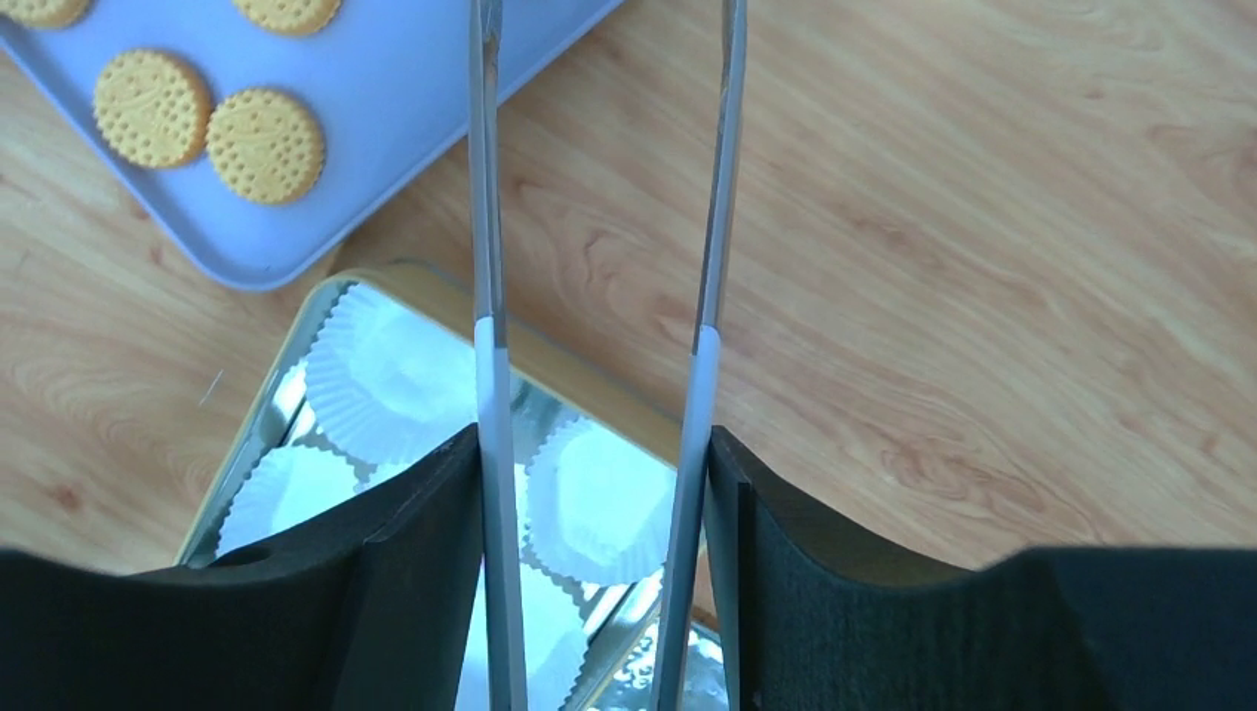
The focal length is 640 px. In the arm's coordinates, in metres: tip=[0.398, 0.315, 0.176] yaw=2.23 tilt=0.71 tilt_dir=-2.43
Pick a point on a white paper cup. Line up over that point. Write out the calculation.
White paper cup: at (599, 485)
Where the gripper would land: (623, 343)
Offset right in the image ≈ -0.010 m
Offset up in the image ≈ -0.065 m
Image right, in the arm's axes = (cos(yaw), sin(yaw)) = (cos(2.23), sin(2.23)) = (-0.612, 0.790)
Image up, in the arm's axes = (-sin(yaw), cos(yaw)) = (-0.790, -0.612)
Move = offset right * image right + offset up * image up = -0.010 * (-0.612, 0.790) + (-0.065) * (-0.790, -0.612) = (0.057, 0.032) m
Target = tip + move = (0.398, 0.315) + (0.057, 0.032) = (0.455, 0.347) m
Distance to move = sqrt(0.057^2 + 0.032^2) = 0.065 m
Lined up already (within 0.02 m)? 0.065 >= 0.02, so no
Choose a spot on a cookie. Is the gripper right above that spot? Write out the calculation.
Cookie: at (264, 139)
Where the gripper would land: (623, 343)
Offset right in the image ≈ -0.152 m
Offset up in the image ≈ 0.088 m
Image right, in the arm's axes = (cos(yaw), sin(yaw)) = (cos(2.23), sin(2.23)) = (-0.612, 0.790)
Image up, in the arm's axes = (-sin(yaw), cos(yaw)) = (-0.790, -0.612)
Move = offset right * image right + offset up * image up = -0.152 * (-0.612, 0.790) + 0.088 * (-0.790, -0.612) = (0.024, -0.174) m
Target = tip + move = (0.398, 0.315) + (0.024, -0.174) = (0.422, 0.141) m
Distance to move = sqrt(0.024^2 + (-0.174)^2) = 0.176 m
Lined up (within 0.02 m)? 0.176 >= 0.02, so no
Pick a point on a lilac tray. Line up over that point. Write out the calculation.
Lilac tray: at (372, 73)
Where the gripper would land: (623, 343)
Offset right in the image ≈ -0.106 m
Offset up in the image ≈ 0.116 m
Image right, in the arm's axes = (cos(yaw), sin(yaw)) = (cos(2.23), sin(2.23)) = (-0.612, 0.790)
Image up, in the arm's axes = (-sin(yaw), cos(yaw)) = (-0.790, -0.612)
Move = offset right * image right + offset up * image up = -0.106 * (-0.612, 0.790) + 0.116 * (-0.790, -0.612) = (-0.027, -0.155) m
Target = tip + move = (0.398, 0.315) + (-0.027, -0.155) = (0.371, 0.160) m
Distance to move = sqrt((-0.027)^2 + (-0.155)^2) = 0.157 m
Lined up already (within 0.02 m)? 0.157 >= 0.02, so no
